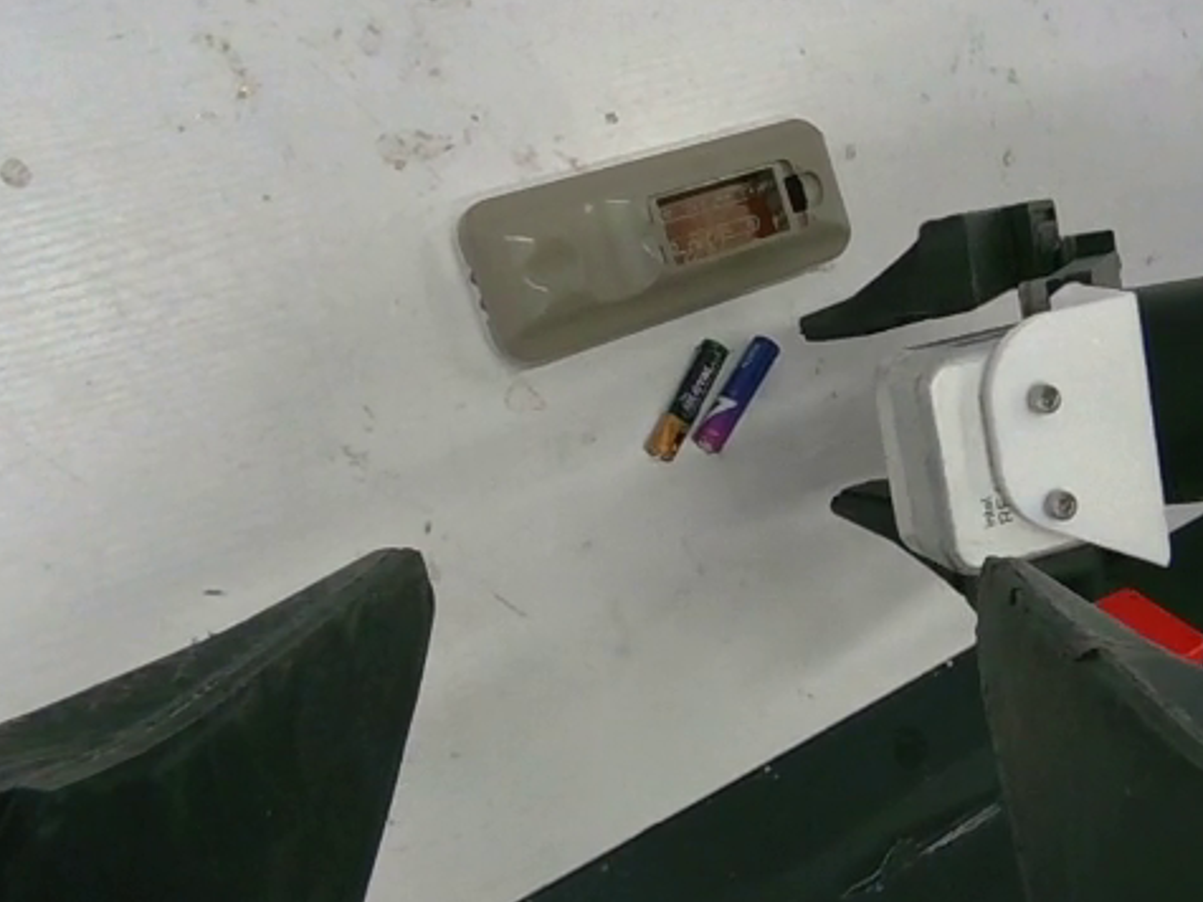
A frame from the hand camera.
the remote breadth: 50 mm
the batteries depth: 366 mm
